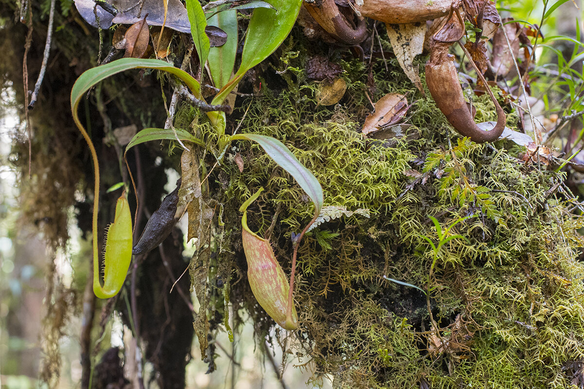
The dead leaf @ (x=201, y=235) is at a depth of 350 millimeters.
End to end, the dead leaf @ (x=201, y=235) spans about 184 millimeters.
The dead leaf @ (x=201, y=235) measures 20 millimeters across.
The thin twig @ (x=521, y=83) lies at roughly 426 millimeters from the camera.
